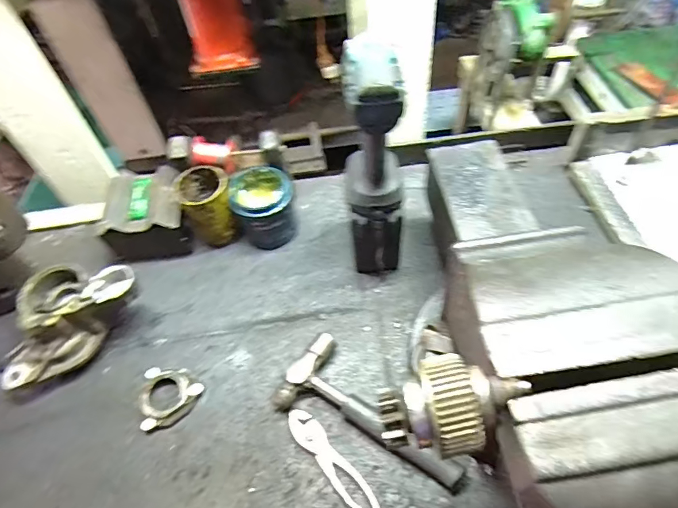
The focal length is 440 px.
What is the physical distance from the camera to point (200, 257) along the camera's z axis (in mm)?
729

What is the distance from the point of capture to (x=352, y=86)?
44.1cm

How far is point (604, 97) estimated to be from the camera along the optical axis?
1.077 m

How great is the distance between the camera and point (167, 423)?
581 millimetres

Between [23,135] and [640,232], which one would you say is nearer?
[640,232]

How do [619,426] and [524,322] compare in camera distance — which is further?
[524,322]

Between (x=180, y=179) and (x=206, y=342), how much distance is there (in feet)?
0.821

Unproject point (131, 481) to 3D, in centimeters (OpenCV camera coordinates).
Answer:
(-24.9, 27.6, 55.0)

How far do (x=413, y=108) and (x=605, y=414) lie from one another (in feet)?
2.244

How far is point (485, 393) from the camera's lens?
0.276m

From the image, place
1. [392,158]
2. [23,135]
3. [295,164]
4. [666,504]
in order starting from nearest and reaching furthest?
[666,504] < [392,158] < [23,135] < [295,164]

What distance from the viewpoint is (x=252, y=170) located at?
715 millimetres

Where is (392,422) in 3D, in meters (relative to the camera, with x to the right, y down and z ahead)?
(0.035, 0.109, 0.285)

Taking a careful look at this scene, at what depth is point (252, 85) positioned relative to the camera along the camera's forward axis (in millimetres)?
2334

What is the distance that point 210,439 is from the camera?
0.569m

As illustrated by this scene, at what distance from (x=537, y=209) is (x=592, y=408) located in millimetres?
516

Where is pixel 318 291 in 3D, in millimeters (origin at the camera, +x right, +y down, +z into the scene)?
(-30, 57, 676)

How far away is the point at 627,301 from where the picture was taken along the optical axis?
32.9cm

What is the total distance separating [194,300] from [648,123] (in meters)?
0.773

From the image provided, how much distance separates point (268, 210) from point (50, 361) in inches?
13.76

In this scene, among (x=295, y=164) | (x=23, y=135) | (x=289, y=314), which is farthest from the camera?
(x=295, y=164)

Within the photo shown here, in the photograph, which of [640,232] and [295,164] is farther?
[295,164]

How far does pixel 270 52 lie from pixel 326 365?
6.772ft
